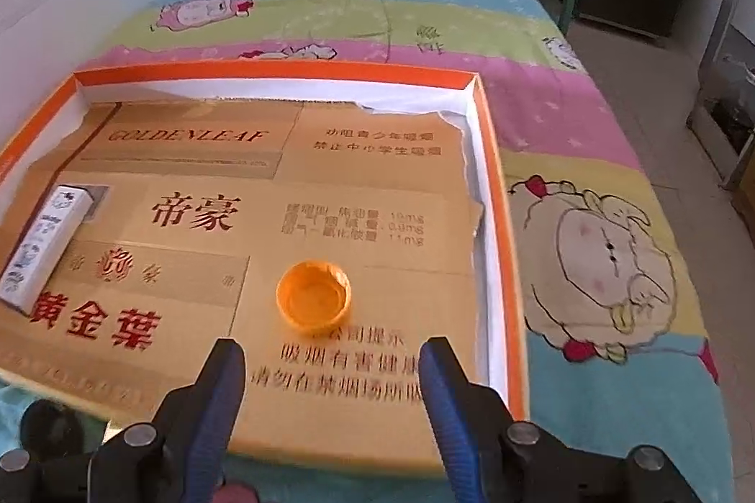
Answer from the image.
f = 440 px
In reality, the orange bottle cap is 3.1 cm wide.
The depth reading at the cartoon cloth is 20.7 cm.
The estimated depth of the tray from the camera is 20.4 cm.
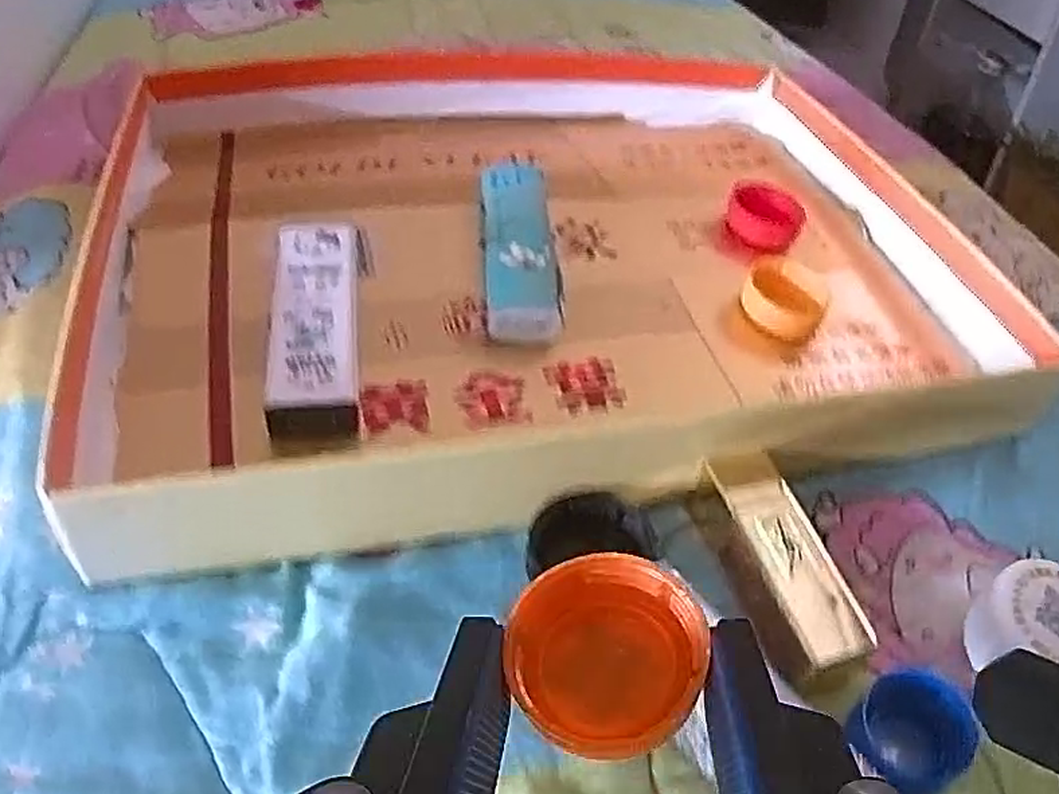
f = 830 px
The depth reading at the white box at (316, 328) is 21.7 cm.
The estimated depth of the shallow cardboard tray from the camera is 17.9 cm.
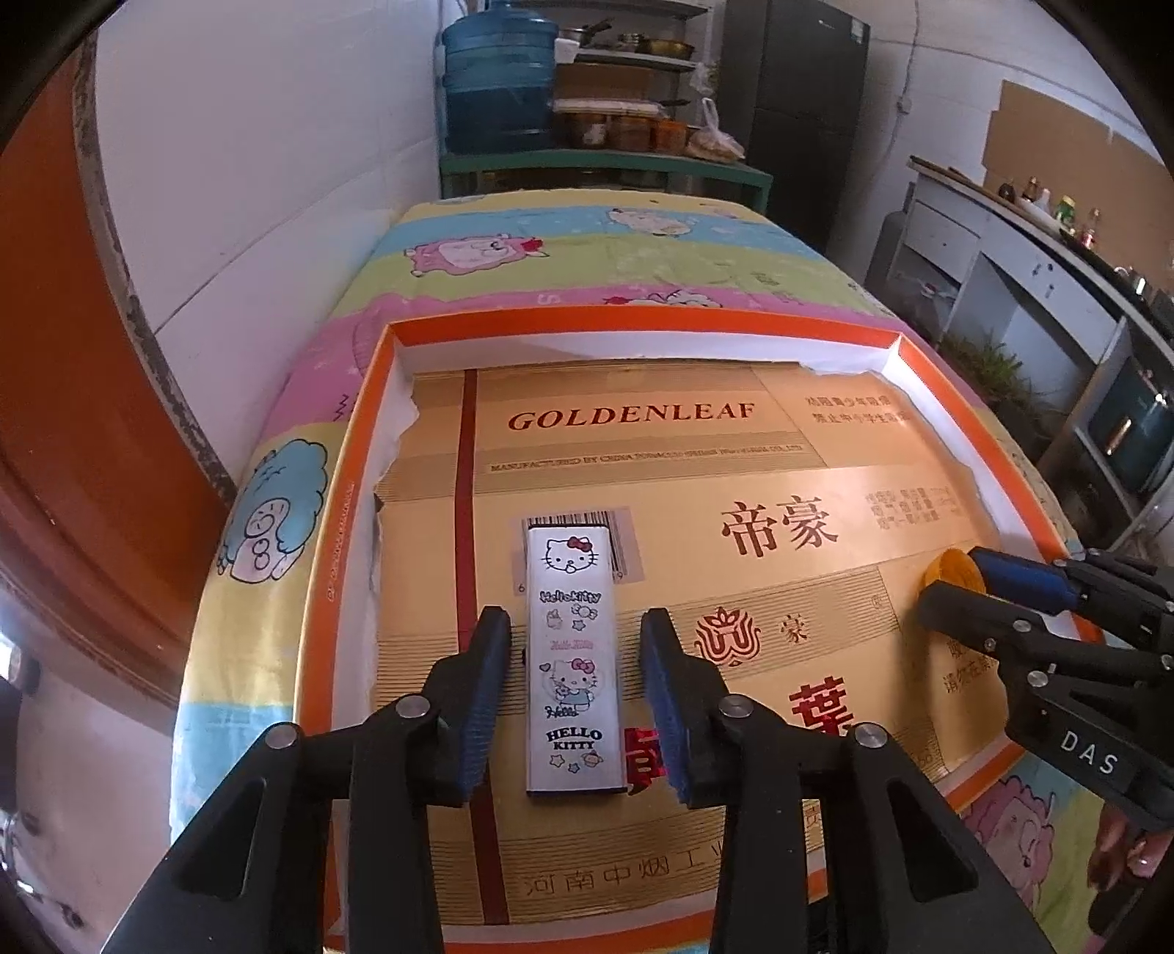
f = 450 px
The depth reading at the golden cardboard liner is 17.3 cm.
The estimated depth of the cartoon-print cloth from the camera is 34.1 cm.
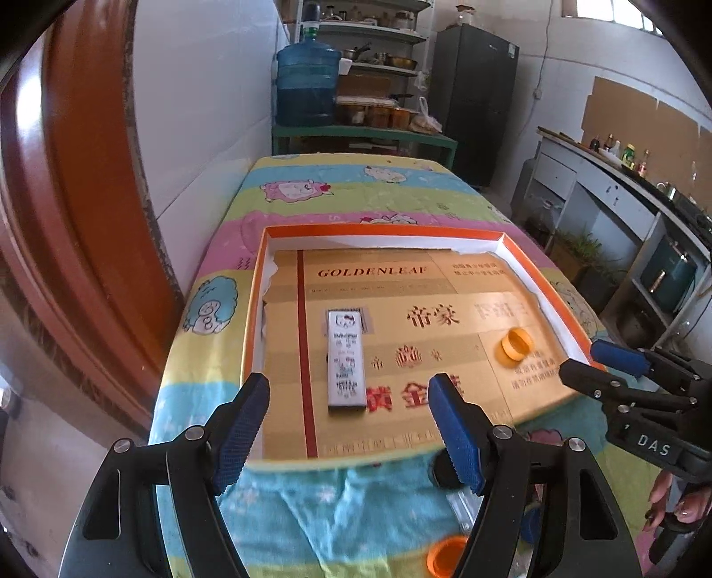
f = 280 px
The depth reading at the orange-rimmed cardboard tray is 29.5 cm.
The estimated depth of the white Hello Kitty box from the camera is 18.6 cm.
